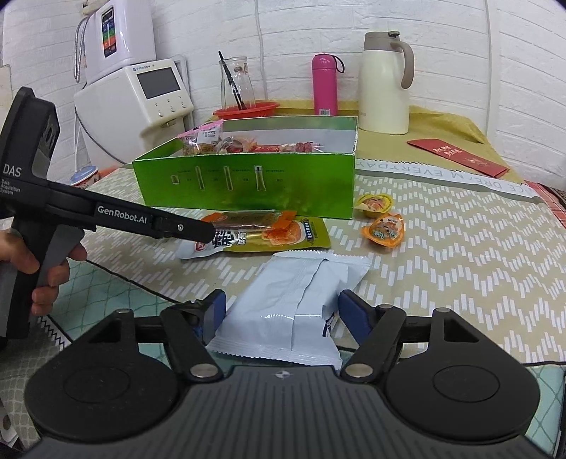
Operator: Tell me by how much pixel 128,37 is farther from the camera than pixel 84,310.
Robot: 37.0 centimeters
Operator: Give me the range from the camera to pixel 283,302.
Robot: 12.2 centimeters
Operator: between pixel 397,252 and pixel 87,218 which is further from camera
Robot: Pixel 397,252
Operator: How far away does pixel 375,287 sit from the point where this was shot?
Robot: 18.5 centimeters
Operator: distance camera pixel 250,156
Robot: 25.3 centimeters
